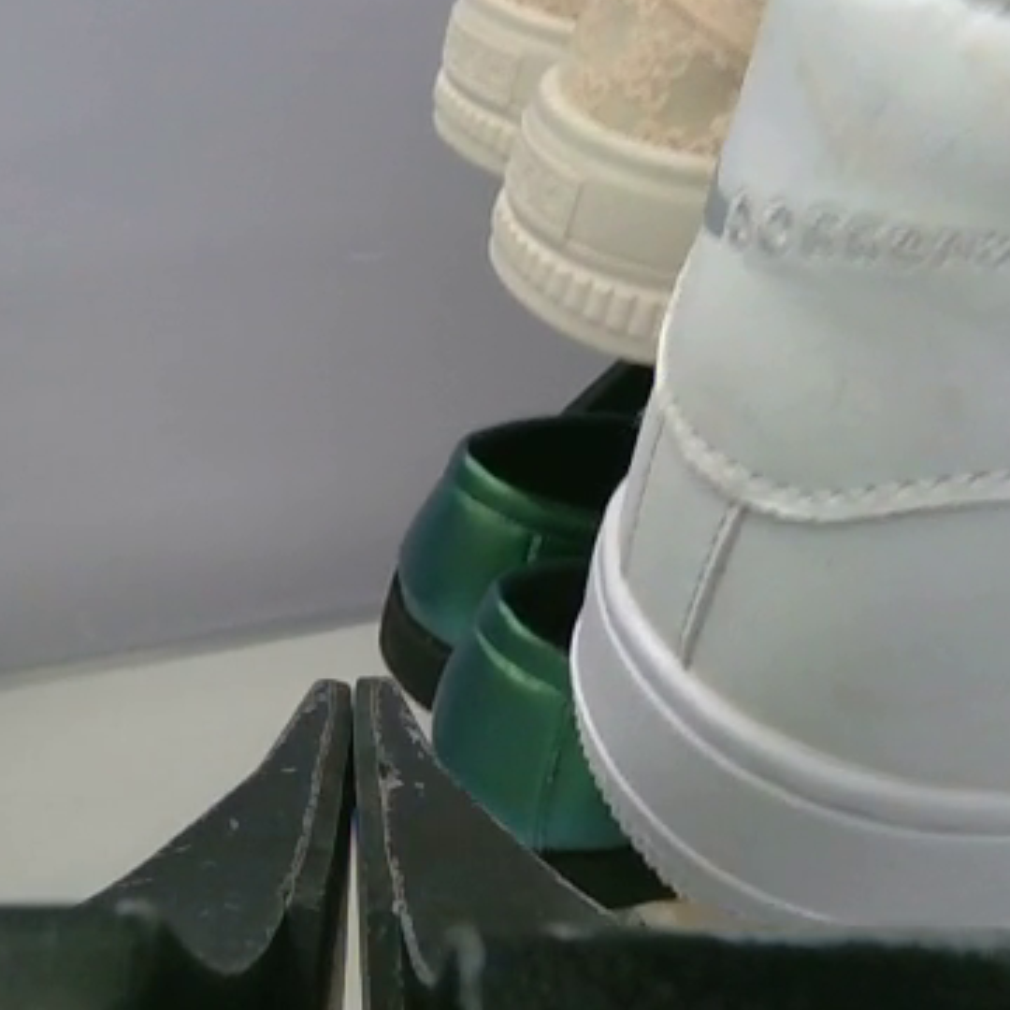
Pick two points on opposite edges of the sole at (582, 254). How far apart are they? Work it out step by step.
Physical size ~ 4.2 cm
Opposite edges: (557, 329), (622, 137)
Apparent size = sqrt((622 - 557)**2 + (329 - 137)**2) = 203 px
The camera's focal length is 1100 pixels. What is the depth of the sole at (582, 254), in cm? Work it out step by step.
Depth = focal length * physical size / apparent size = 1100 * 4.2 / 203 = 22.8 cm
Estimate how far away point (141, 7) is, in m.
0.542
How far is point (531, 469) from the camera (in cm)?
39.3
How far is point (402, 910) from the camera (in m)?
0.075
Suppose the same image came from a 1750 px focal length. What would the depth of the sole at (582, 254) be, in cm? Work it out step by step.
Depth = focal length * physical size / apparent size = 1750 * 4.2 / 203 = 36.2 cm
